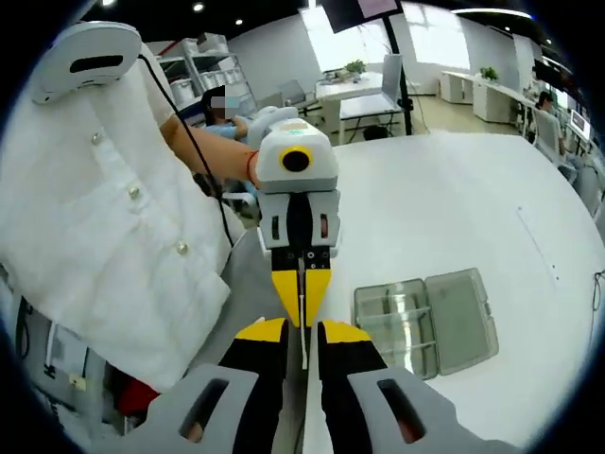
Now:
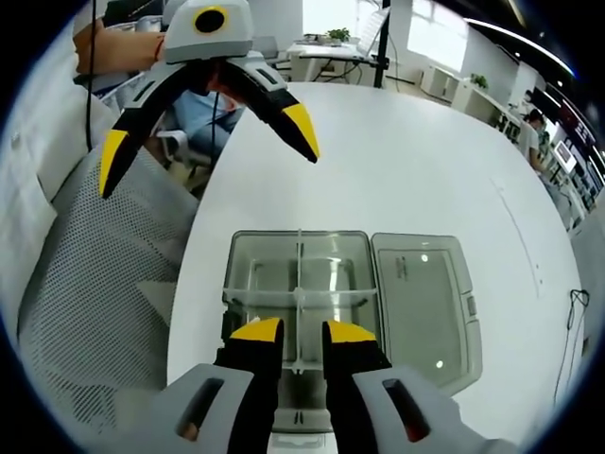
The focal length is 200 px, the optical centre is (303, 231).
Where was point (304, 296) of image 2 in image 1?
[395, 316]
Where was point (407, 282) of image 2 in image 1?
[448, 300]
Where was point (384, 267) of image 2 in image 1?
[433, 294]
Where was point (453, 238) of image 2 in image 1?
[475, 269]
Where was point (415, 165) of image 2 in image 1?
[450, 213]
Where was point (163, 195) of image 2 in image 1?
hidden
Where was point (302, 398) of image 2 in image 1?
hidden
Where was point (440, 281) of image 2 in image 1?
[466, 296]
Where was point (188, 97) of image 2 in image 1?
hidden
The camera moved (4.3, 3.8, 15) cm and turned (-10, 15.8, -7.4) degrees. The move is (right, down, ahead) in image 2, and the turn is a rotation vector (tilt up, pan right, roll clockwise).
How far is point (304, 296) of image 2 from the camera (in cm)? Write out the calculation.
Match in image 1: (395, 316)
Lens distortion: too large to triangulate
Depth by eye ~ 14.0 cm
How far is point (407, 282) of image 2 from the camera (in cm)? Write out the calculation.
Match in image 1: (448, 300)
Lens distortion: too large to triangulate
Depth by eye ~ 15.9 cm
